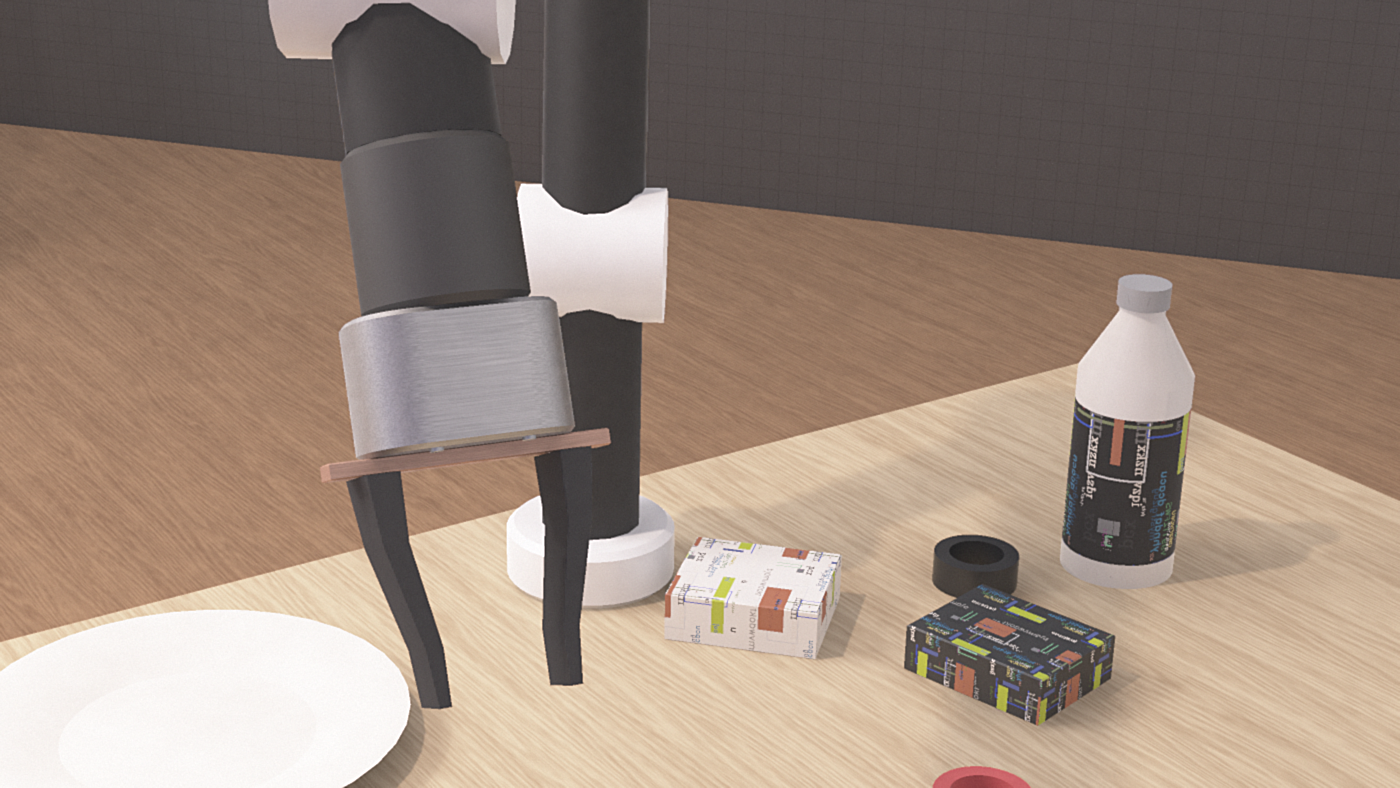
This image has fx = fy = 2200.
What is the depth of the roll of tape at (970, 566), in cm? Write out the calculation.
Real size ≈ 4.9 cm
Endpoints: (933, 566), (1018, 566)
Size in the image = 1018 - 933 = 85 px
Distance from the camera = focal length * real size / size in the image = 2200 * 4.9 / 85 = 126.8 cm
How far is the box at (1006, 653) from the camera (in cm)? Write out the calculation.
Real size ≈ 10.0 cm
Endpoints: (918, 619), (1095, 688)
Size in the image = sqrt((1095 - 918)^2 + (688 - 619)^2) = 190 px
Distance from the camera = focal length * real size / size in the image = 2200 * 10.0 / 190 = 115.8 cm
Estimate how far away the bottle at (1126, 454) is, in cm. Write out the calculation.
Real size ≈ 18.4 cm
Endpoints: (1112, 587), (1147, 275)
Size in the image = sqrt((1147 - 1112)^2 + (587 - 275)^2) = 314 px
Distance from the camera = focal length * real size / size in the image = 2200 * 18.4 / 314 = 128.9 cm
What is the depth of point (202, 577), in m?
2.69
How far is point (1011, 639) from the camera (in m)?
1.16
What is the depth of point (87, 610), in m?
2.60
